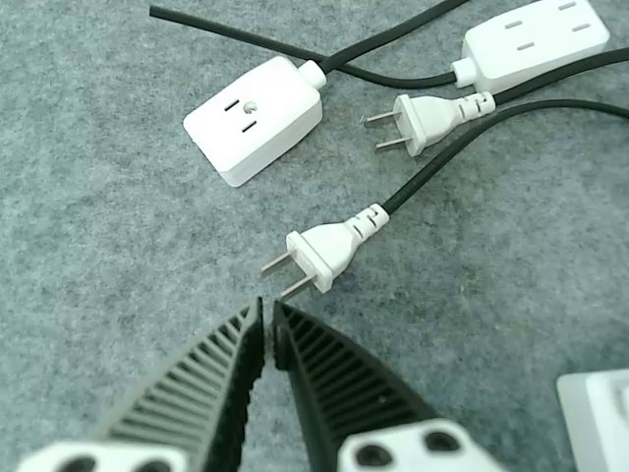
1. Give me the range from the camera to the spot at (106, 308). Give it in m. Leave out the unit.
0.148
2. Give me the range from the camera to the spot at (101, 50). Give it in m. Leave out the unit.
0.174
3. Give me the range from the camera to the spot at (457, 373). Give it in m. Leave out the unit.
0.144
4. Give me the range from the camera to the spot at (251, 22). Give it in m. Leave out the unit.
0.178
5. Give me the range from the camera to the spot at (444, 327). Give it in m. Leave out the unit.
0.148
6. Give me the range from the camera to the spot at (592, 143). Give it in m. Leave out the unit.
0.163
